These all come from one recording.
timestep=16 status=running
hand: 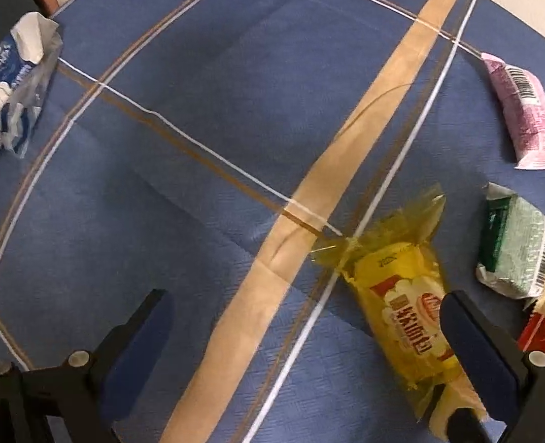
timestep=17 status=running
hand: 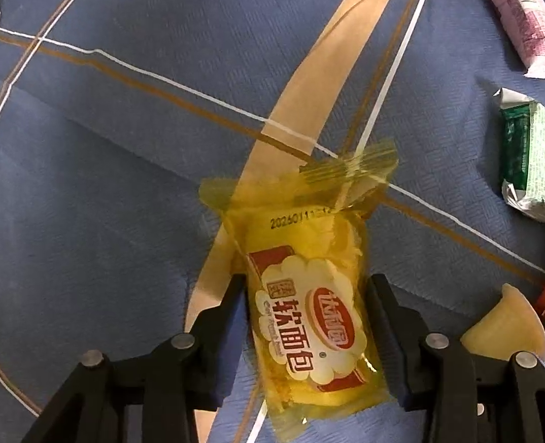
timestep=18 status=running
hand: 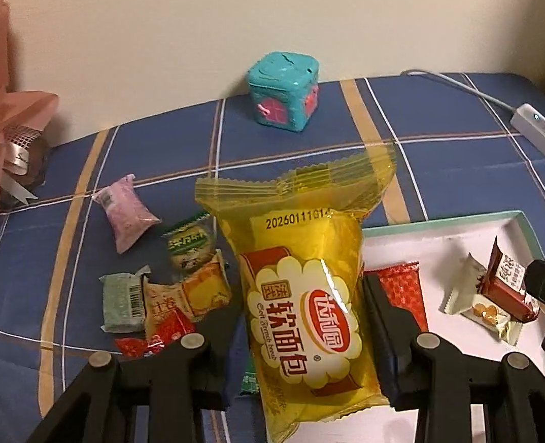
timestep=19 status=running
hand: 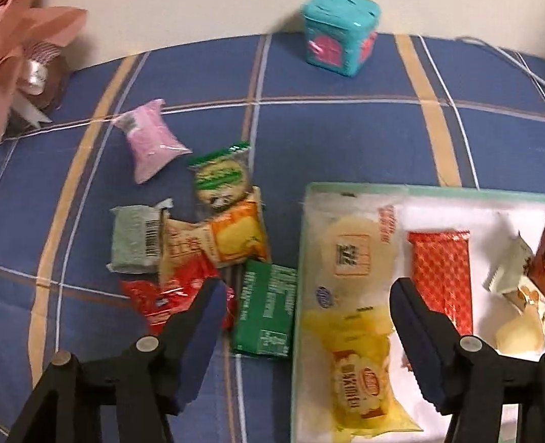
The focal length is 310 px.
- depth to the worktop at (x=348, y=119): 0.322 m
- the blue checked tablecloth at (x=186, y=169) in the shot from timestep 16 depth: 0.194 m
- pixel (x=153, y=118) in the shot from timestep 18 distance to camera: 0.487 m
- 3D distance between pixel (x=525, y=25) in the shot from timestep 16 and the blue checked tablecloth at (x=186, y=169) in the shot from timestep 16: 0.432 m
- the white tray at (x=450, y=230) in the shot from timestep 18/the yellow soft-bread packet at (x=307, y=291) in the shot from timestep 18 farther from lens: the white tray
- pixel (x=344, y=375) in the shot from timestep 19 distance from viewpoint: 0.181 m
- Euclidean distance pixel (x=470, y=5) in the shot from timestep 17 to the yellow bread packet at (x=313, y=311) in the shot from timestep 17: 0.232 m
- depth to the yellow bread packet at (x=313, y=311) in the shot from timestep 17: 0.095 m
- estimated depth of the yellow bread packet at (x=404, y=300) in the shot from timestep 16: 0.129 m
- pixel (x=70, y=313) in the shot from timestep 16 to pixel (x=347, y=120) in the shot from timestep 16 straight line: 0.231 m
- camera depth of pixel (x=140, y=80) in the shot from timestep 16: 0.216 m
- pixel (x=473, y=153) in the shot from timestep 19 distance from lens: 0.288 m
